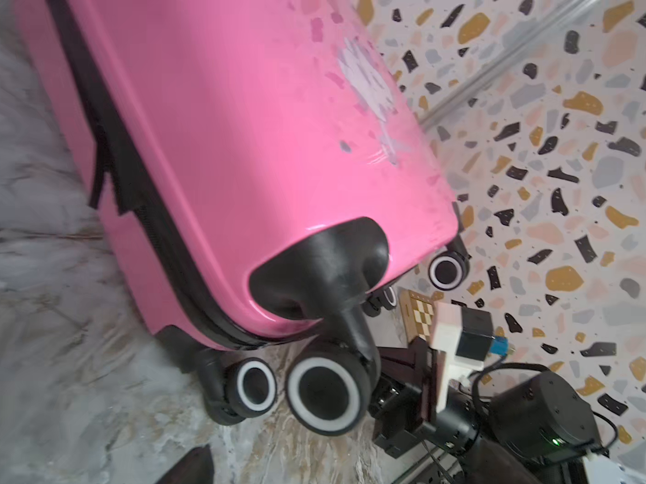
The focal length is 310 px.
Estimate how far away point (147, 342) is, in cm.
28.3
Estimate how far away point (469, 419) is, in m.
0.293
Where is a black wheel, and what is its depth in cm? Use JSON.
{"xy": [326, 365], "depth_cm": 19.0}
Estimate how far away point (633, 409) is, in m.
0.572
